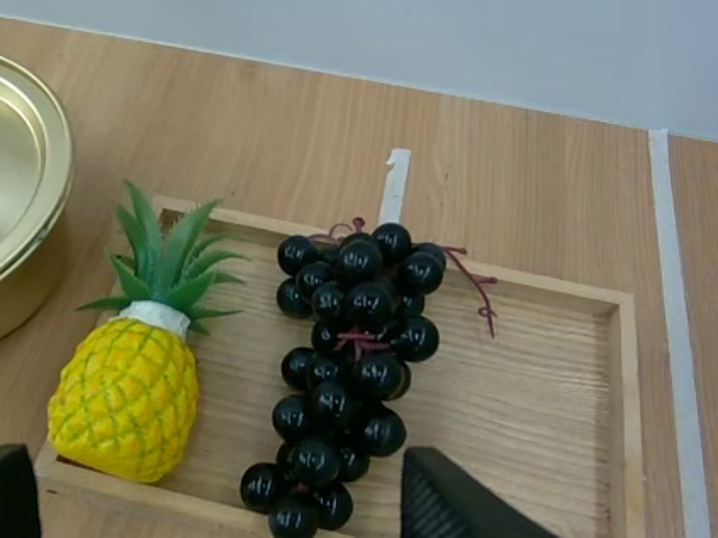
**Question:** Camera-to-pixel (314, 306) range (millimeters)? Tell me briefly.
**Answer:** Roughly 299 millimetres from the viewpoint.

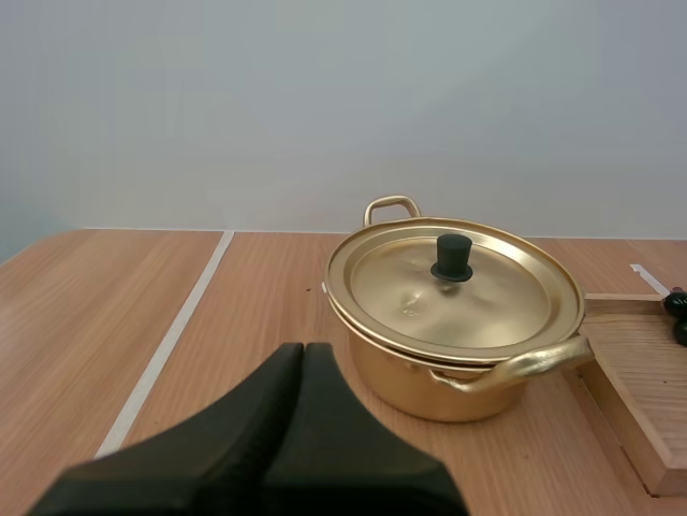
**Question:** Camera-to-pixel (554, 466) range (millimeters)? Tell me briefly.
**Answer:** Roughly 245 millimetres from the viewpoint.

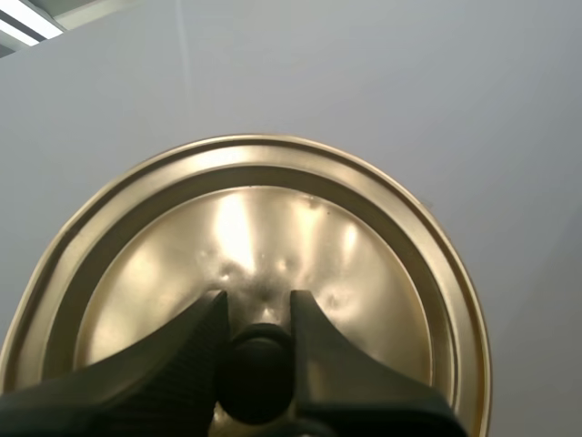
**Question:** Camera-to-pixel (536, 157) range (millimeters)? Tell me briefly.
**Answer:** Roughly 399 millimetres from the viewpoint.

